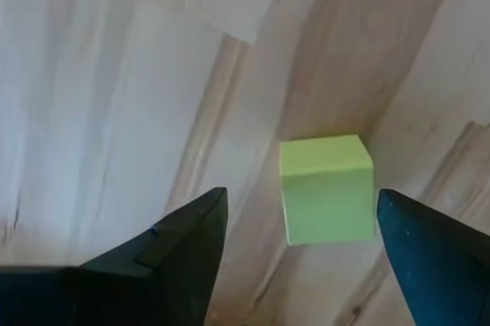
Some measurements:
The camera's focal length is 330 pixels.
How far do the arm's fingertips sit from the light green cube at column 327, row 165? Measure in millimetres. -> 15 millimetres
